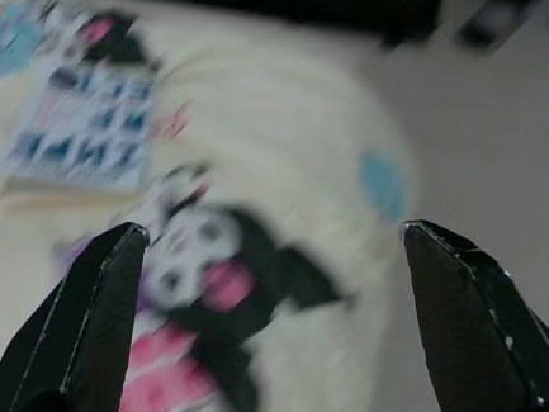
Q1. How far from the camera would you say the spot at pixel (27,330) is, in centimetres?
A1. It's about 7.6 cm away.

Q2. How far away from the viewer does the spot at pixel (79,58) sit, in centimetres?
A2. Its depth is about 61.7 cm.

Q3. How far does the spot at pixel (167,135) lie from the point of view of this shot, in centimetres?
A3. Close to 54.9 cm.

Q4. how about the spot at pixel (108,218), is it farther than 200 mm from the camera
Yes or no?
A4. Yes.

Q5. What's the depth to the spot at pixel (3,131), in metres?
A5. Roughly 0.522 m.

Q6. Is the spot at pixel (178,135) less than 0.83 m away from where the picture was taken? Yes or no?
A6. Yes.

